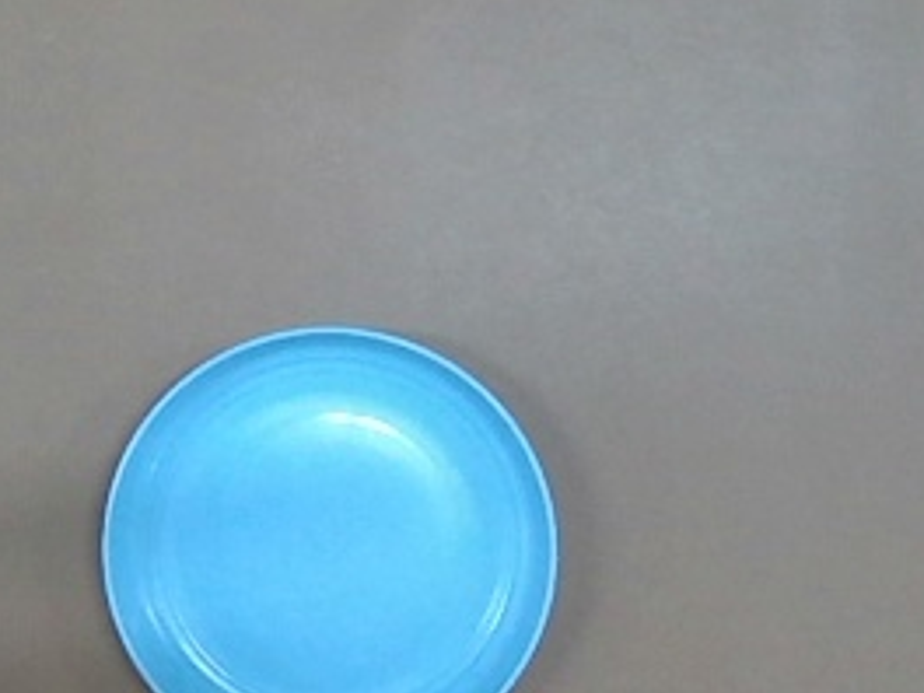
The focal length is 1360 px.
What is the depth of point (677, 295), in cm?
59.8
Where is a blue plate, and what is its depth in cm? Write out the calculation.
Pixel: (327, 512)
Opposite edges: (103, 551), (554, 551)
Size in pixels = 554 - 103 = 451 px
True size ≈ 19.7 cm
Depth = focal length * true size / size in pixels = 1360 * 19.7 / 451 = 59.4 cm
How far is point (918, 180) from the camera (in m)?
0.591
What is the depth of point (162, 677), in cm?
59.8
